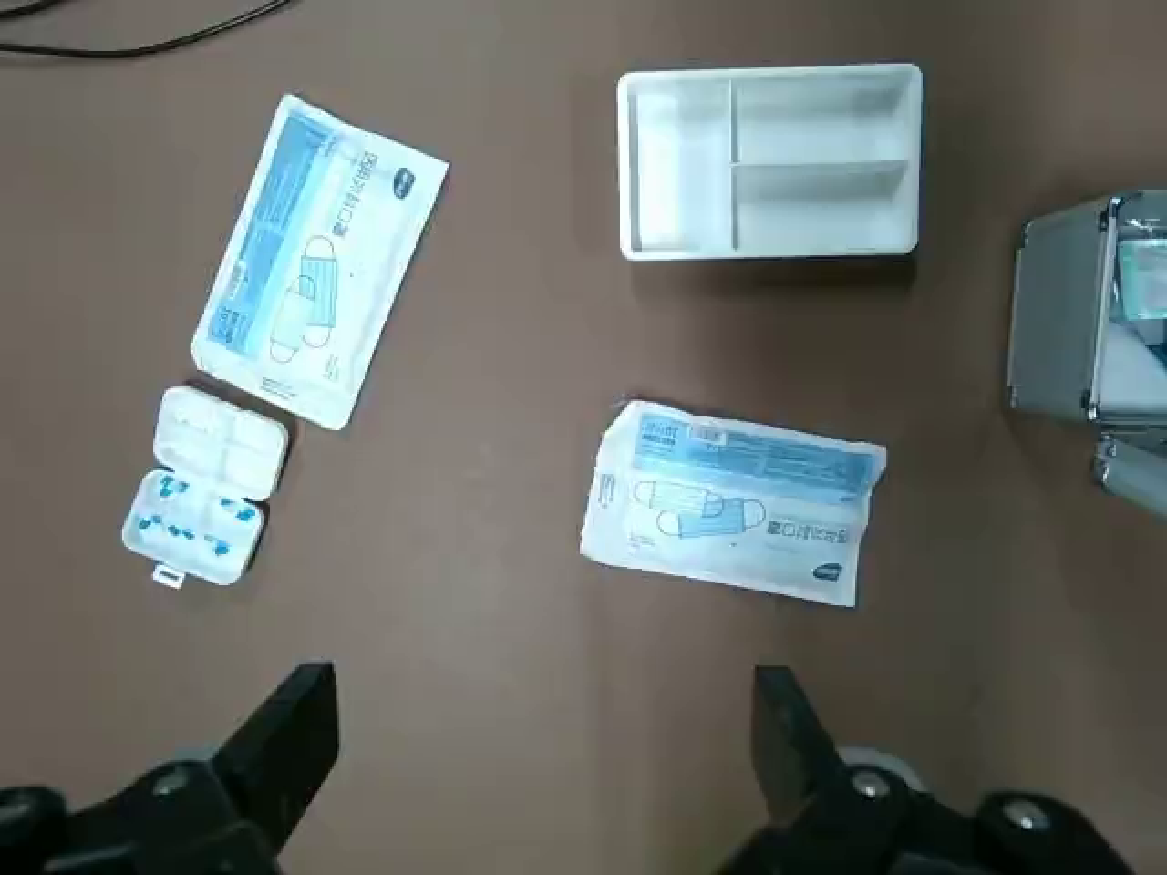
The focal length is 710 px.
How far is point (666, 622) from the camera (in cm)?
63.6
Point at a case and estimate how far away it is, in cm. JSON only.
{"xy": [1087, 365], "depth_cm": 49.2}
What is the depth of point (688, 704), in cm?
64.6
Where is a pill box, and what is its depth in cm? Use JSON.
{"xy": [196, 518], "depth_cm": 62.1}
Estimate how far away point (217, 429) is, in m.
0.608
